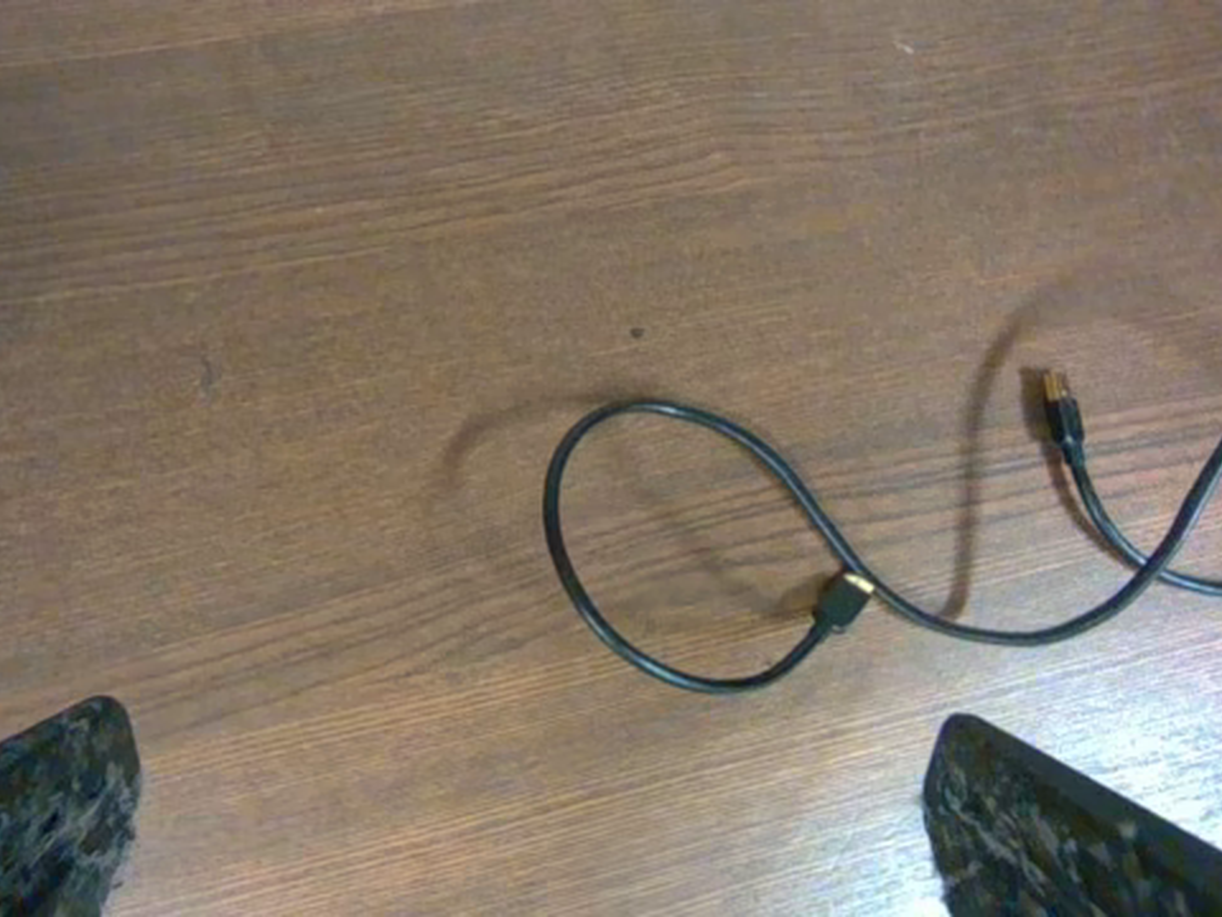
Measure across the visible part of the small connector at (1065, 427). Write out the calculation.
Real size ≈ 4.0 cm
Endpoints: (1051, 370), (1073, 459)
Apparent size = sqrt((1073 - 1051)^2 + (459 - 370)^2) = 92 px
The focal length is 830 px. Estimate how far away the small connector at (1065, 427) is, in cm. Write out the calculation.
Distance = focal length * real size / apparent size = 830 * 4.0 / 92 = 36.1 cm
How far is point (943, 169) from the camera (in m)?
0.37
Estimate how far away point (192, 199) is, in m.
0.34
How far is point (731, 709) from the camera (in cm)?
32.7
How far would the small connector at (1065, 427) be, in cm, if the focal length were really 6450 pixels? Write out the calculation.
Distance = focal length * real size / apparent size = 6450 * 4.0 / 92 = 280.4 cm
